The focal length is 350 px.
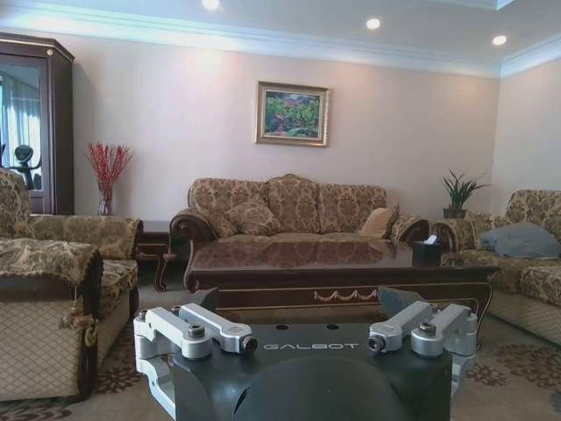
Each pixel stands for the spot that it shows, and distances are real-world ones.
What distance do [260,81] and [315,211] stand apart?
147.0cm

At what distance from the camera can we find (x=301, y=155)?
148.11 inches

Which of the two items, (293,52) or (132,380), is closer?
(132,380)

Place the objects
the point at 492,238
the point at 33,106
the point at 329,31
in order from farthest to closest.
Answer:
the point at 329,31 → the point at 33,106 → the point at 492,238

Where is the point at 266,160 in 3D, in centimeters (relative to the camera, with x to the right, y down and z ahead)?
(-16.5, -58.9, 369.1)

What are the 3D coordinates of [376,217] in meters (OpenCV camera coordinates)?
(0.924, 0.017, 3.363)

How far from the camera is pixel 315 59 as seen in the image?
369.6 cm

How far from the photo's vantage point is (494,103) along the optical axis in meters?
4.158

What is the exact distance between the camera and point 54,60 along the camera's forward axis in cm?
288.5

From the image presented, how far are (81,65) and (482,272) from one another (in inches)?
147.47

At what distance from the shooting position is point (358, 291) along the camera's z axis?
1.781m

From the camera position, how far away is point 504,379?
5.460 ft

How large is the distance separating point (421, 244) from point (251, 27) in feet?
9.068

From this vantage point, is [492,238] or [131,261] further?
[492,238]

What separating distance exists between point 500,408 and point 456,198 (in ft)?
9.205

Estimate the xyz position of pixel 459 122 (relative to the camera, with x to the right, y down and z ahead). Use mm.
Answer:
(2123, -1108, 4086)

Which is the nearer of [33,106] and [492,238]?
[492,238]

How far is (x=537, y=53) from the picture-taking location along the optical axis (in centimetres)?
366.5

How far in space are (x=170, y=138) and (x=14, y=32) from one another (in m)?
1.630

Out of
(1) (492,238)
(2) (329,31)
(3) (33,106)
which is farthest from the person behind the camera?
(2) (329,31)

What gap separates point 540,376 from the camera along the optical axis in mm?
1699

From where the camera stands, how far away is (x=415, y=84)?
12.921ft

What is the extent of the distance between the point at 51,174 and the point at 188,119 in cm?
133.3
